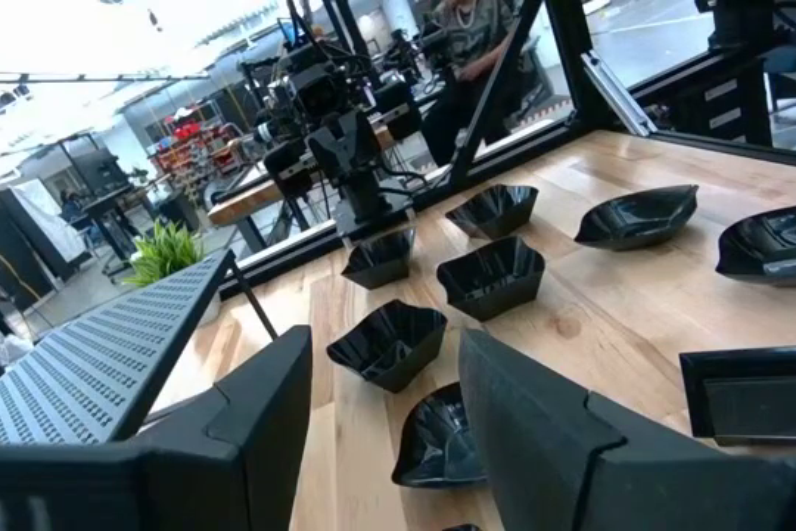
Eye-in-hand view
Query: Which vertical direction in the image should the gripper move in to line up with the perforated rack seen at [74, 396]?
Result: down
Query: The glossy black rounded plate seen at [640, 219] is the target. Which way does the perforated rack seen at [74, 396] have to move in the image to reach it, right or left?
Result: right
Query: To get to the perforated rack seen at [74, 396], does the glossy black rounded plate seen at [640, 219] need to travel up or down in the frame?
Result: down
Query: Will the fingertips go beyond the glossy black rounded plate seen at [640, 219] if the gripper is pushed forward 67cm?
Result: yes
